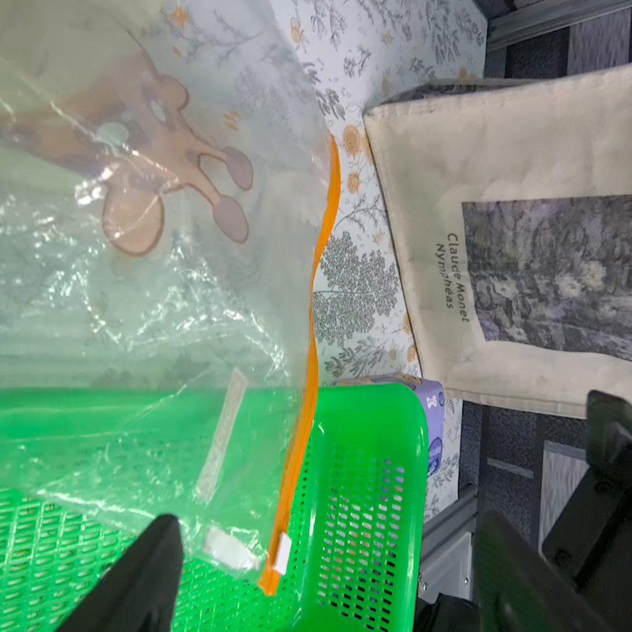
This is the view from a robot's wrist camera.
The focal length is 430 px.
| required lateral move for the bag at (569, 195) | Right. |
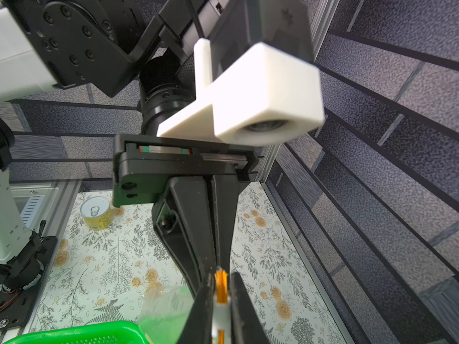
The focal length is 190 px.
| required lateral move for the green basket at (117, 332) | Left. |
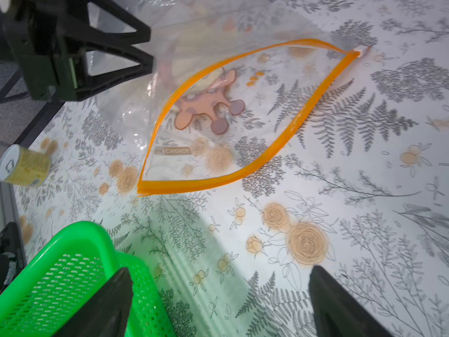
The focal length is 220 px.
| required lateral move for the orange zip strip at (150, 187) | Left. |
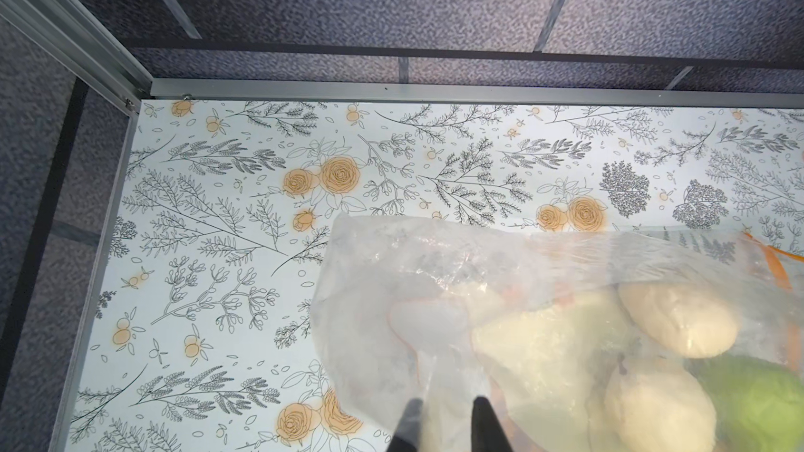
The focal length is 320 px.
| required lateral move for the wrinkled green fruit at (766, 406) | Right. |
